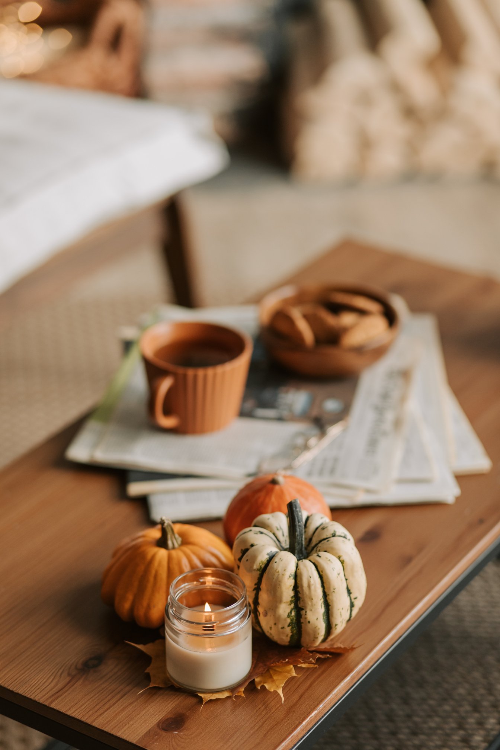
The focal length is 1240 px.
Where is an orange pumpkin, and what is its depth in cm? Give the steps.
Pixel: (157, 568)
Endpoints: (105, 602), (211, 533)
Size in pixels = sqrt((211 - 105)^2 + (602 - 533)^2) = 126 px
Physical size ≈ 9.5 cm
Distance from the camera = focal length * physical size / size in pixels = 1240 * 9.5 / 126 = 93.5 cm
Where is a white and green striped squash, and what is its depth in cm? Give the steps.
Pixel: (300, 575)
Endpoints: (270, 513), (328, 637)
Size in pixels = sqrt((328 - 270)^2 + (637 - 513)^2) = 137 px
Physical size ≈ 9.8 cm
Distance from the camera = focal length * physical size / size in pixels = 1240 * 9.8 / 137 = 88.7 cm
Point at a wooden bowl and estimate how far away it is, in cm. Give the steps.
Pixel: (324, 352)
Endpoints: (261, 329), (393, 339)
Size in pixels = sqrt((393 - 261)^2 + (339 - 329)^2) = 132 px
Physical size ≈ 13.1 cm
Distance from the camera = focal length * physical size / size in pixels = 1240 * 13.1 / 132 = 123.1 cm
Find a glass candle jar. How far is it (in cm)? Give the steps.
Pixel: (208, 631)
Endpoints: (207, 691), (208, 568)
Size in pixels = sqrt((208 - 207)^2 + (691 - 568)^2) = 123 px
Physical size ≈ 8.6 cm
Distance from the camera = focal length * physical size / size in pixels = 1240 * 8.6 / 123 = 86.7 cm
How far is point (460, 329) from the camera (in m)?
1.340
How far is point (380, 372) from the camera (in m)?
1.253
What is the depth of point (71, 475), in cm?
110.7
